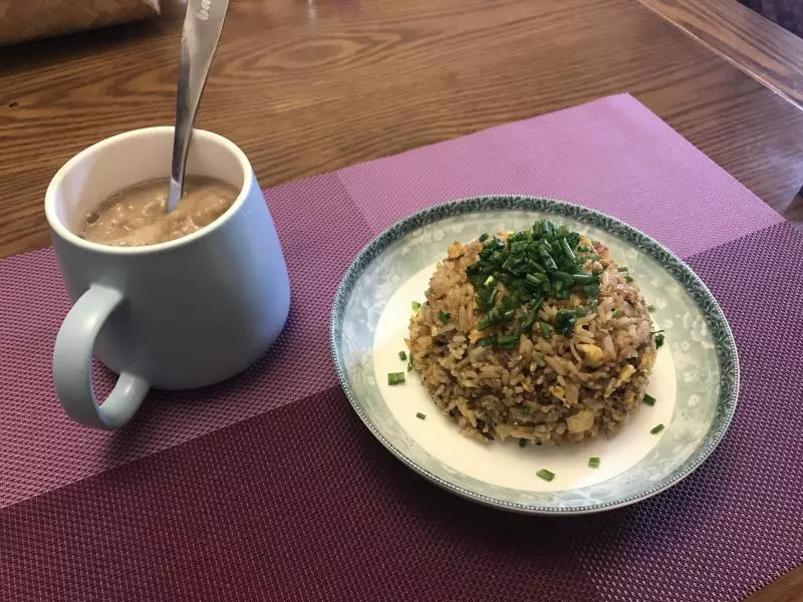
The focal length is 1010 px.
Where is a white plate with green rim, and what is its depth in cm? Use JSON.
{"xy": [509, 465], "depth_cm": 46.3}
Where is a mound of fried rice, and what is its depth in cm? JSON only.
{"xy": [538, 365], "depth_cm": 45.8}
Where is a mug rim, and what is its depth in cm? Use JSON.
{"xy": [157, 246], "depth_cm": 43.0}
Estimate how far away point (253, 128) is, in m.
0.660
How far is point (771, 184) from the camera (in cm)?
61.6
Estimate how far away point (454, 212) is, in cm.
55.3
